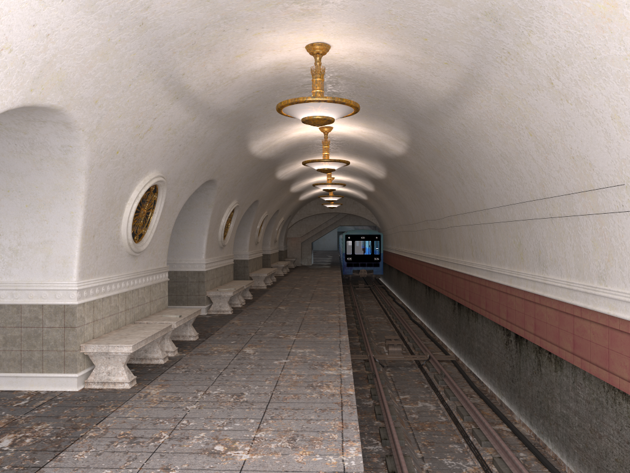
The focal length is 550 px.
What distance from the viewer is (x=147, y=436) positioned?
4726 millimetres

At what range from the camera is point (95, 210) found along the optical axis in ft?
20.8

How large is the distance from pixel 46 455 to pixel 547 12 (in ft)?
17.0

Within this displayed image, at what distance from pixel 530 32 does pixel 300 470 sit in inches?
154

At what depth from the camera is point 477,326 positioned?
35.1 ft

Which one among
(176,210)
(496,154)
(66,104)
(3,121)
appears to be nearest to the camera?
(66,104)

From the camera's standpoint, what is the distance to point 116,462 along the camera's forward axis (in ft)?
13.8

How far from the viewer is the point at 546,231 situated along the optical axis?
669cm

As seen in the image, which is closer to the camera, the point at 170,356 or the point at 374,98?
the point at 170,356

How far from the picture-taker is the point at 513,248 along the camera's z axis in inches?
318

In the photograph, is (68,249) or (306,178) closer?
(68,249)

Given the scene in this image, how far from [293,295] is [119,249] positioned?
9.19 m

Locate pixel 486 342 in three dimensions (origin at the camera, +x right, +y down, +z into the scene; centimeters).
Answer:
(315, 194, 1001)

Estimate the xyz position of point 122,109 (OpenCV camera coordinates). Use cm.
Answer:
(-202, -132, 571)

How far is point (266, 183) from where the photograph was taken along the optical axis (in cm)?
1588

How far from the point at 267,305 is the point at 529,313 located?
24.9ft

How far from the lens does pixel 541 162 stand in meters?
6.12

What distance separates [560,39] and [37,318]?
19.5 feet

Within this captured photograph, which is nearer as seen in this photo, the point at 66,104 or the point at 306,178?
the point at 66,104

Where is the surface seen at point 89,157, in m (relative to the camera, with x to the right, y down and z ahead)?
(-2.36, -0.82, 5.72)

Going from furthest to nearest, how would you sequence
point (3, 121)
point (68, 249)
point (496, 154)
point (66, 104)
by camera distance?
point (496, 154)
point (68, 249)
point (3, 121)
point (66, 104)

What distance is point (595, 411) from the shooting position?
5.82 meters

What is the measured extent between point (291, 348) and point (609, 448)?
4448mm
